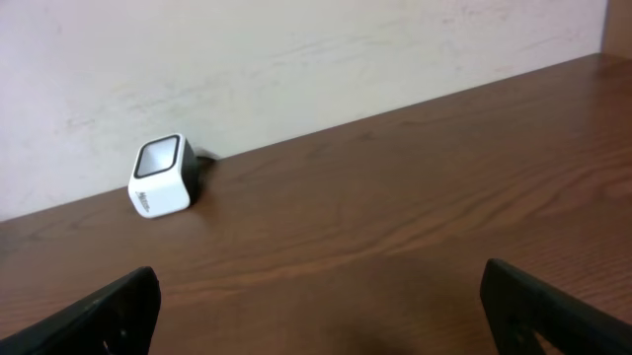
### does the spot at pixel (458, 246) sit closer to the lens than the spot at pixel (424, 177) does
[A] Yes [B] No
A

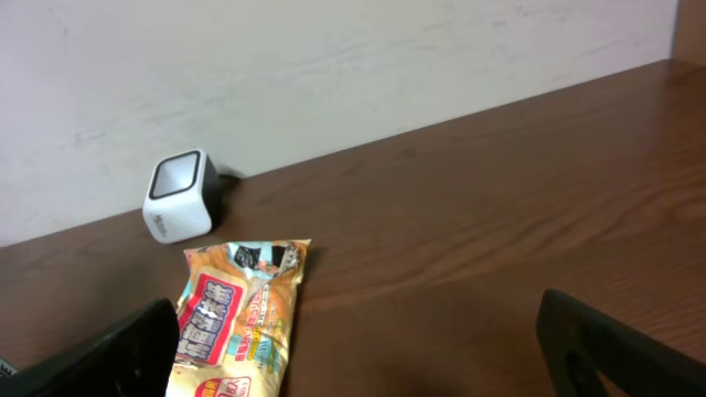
### does the spot at pixel (490, 102) sit closer to the lens than the spot at pixel (496, 325) does
[A] Yes [B] No
B

